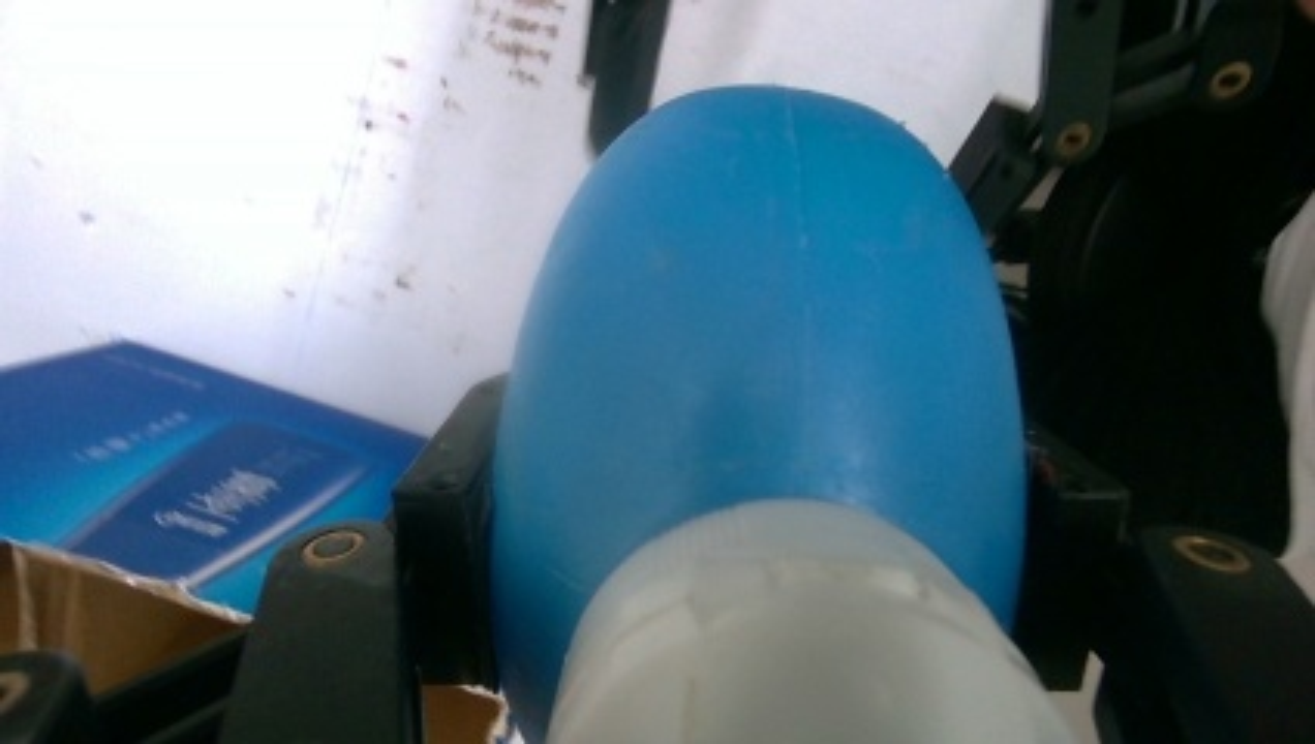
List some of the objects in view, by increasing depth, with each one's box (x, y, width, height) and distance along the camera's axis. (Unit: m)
- brown cardboard box: [0, 542, 506, 202], 0.256 m
- blue box: [0, 344, 425, 270], 0.257 m

